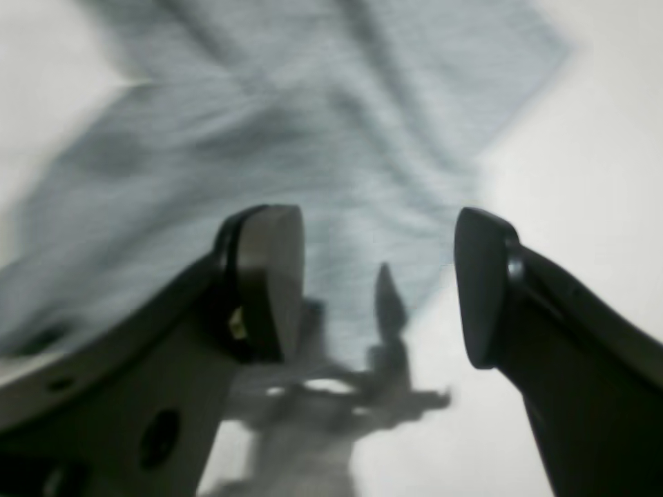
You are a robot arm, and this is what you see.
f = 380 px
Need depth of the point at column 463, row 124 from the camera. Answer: About 0.245 m from the camera.
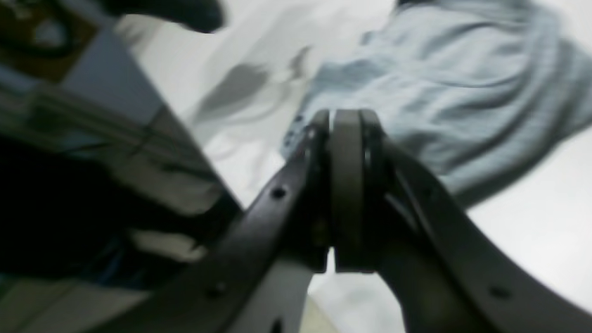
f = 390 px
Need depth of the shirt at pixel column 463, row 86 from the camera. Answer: About 0.297 m from the camera.
